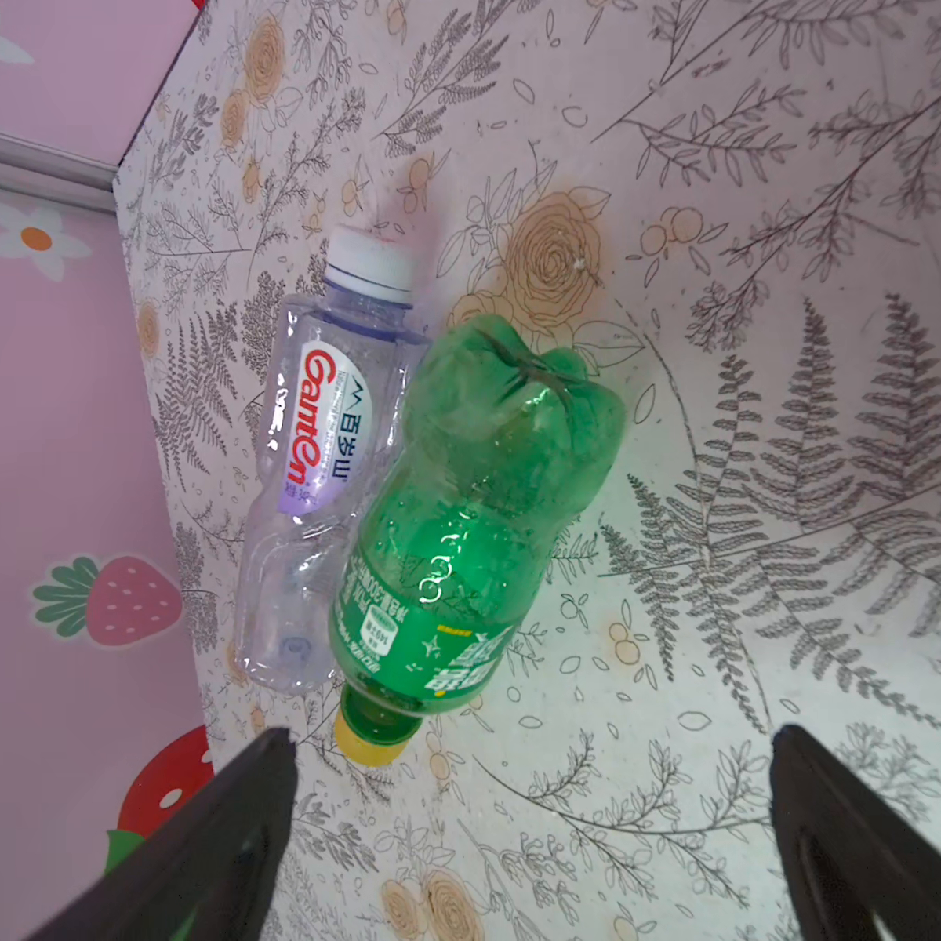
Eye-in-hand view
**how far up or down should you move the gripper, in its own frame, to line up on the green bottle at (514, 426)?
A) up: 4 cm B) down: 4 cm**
A) up: 4 cm

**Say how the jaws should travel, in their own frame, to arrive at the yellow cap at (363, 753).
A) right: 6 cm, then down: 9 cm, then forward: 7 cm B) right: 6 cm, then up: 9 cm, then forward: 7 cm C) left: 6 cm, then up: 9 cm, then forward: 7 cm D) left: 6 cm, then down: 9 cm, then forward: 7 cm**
D) left: 6 cm, then down: 9 cm, then forward: 7 cm

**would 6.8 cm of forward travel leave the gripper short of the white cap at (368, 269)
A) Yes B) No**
A) Yes

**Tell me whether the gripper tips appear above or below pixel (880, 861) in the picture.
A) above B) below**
A) above

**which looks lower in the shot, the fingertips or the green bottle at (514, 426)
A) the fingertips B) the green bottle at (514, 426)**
A) the fingertips

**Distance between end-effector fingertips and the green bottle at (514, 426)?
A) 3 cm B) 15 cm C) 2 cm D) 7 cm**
D) 7 cm

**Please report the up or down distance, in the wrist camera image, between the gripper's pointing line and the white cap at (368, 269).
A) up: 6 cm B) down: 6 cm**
A) up: 6 cm

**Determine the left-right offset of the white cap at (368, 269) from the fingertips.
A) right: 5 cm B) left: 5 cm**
B) left: 5 cm

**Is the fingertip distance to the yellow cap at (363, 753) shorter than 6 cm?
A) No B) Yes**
A) No

